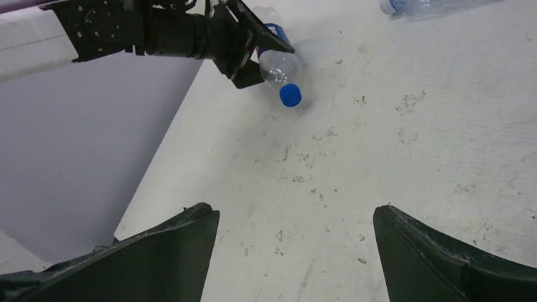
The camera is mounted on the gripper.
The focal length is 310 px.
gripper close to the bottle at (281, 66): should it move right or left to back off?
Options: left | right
right
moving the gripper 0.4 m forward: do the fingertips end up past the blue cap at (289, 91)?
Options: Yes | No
Yes
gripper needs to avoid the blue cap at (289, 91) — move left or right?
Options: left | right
right
